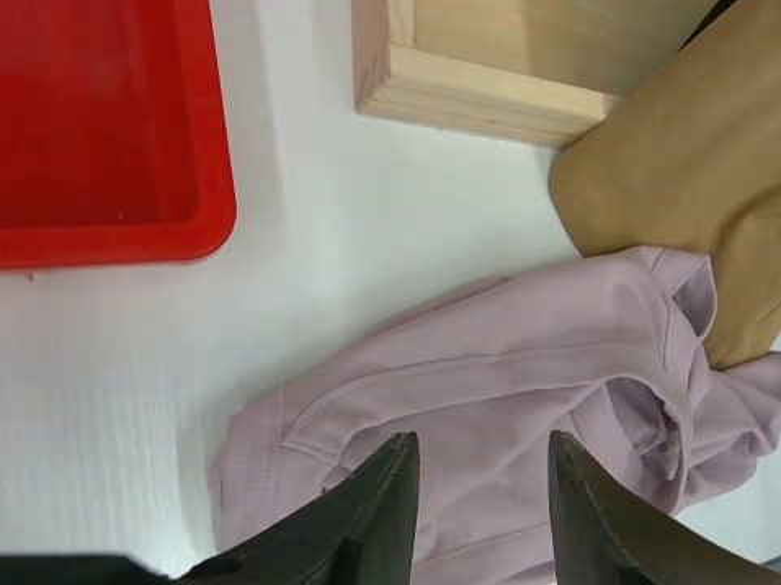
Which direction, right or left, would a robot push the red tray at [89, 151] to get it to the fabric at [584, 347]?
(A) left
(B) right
(B)
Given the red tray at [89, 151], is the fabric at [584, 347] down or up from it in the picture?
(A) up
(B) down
(B)
